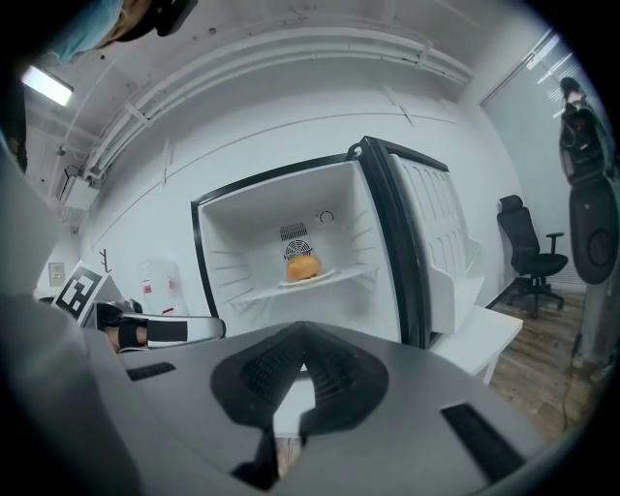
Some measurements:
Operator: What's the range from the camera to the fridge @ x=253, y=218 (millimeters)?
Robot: 432
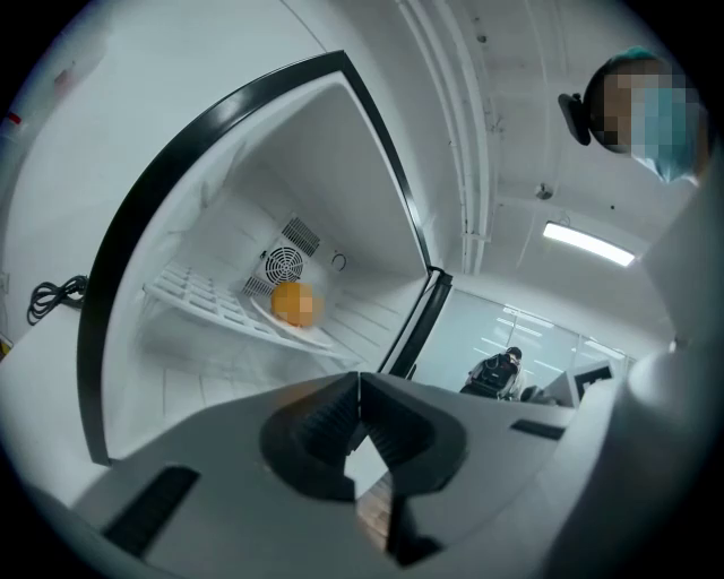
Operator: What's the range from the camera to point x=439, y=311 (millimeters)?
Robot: 348
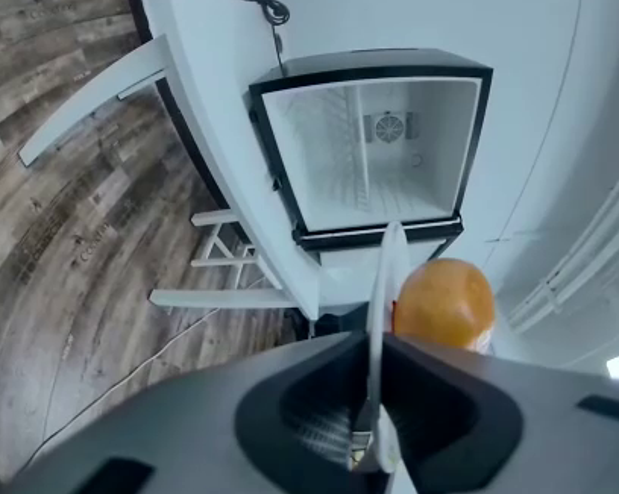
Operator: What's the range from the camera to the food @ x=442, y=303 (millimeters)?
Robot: 120
